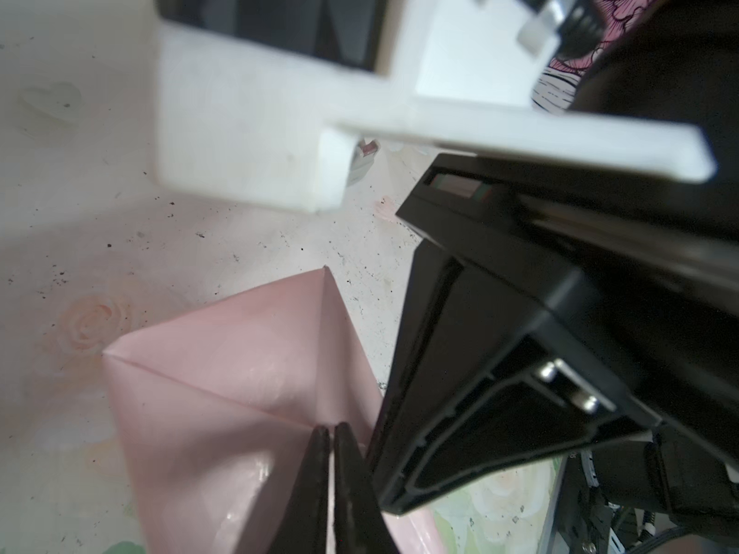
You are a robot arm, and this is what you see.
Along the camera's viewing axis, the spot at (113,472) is 162mm out.
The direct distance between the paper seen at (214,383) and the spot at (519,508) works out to 366mm.
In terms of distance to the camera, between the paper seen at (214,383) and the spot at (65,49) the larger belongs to the spot at (65,49).
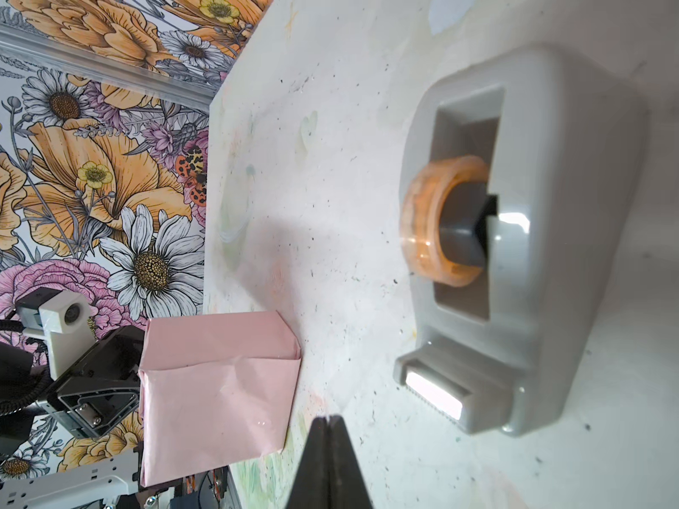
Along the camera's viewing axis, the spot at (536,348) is 89mm out.
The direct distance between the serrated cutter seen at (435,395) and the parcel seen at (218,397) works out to 223mm.
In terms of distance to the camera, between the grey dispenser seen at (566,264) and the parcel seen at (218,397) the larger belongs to the parcel.
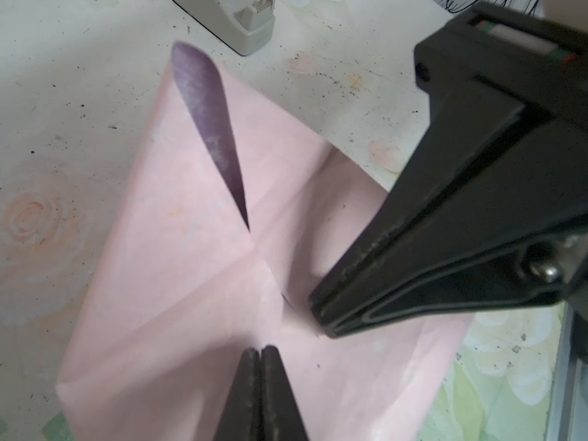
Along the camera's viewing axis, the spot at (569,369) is 322mm out.
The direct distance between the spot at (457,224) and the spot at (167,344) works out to 85mm.
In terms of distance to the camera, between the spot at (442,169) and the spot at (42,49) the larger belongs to the spot at (42,49).
